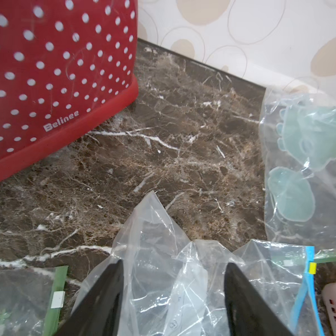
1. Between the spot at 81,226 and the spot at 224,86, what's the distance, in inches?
The distance is about 14.8 in.
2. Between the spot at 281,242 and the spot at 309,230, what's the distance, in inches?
The distance is about 2.5 in.
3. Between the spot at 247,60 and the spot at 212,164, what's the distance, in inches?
The distance is about 11.1 in.
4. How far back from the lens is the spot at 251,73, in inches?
Roughly 18.3 in from the viewpoint.
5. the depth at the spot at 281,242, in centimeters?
Somewhere near 31.5 cm.
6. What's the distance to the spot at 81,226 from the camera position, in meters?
0.245 m.
